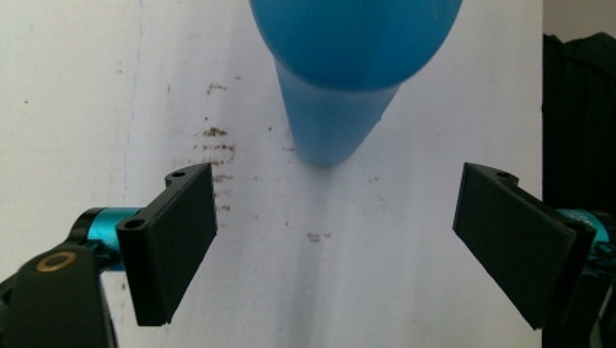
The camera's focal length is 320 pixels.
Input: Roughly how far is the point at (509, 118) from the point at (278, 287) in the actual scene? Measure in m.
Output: 0.21 meters
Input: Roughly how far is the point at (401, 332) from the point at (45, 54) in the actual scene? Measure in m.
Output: 0.33 meters
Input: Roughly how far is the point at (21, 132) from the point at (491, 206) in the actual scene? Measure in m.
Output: 0.30 meters
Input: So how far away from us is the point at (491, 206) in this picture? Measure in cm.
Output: 9 centimeters
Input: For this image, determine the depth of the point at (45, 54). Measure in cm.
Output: 23 centimeters
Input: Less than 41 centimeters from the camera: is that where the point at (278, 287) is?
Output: yes
